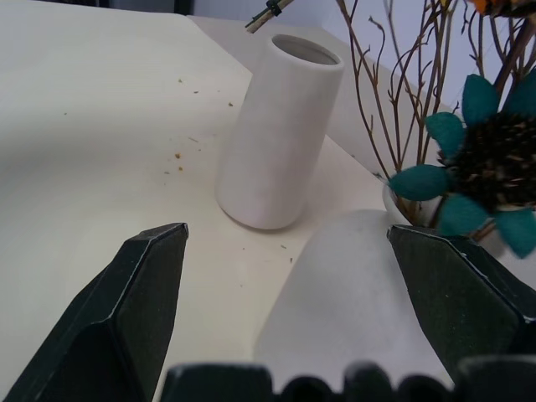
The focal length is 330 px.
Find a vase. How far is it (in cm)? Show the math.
Position in the image: (274, 144)
Edges: (248, 226), (306, 40)
Apparent span = √((306 − 248)² + (226 − 40)²) = 195 px
Actual span ≈ 14.9 cm
Depth = focal length × actual span ÷ apparent span = 330 × 14.9 ÷ 195 = 25.2 cm
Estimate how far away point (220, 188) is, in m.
0.29
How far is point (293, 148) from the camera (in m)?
0.24
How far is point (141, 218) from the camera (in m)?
0.26
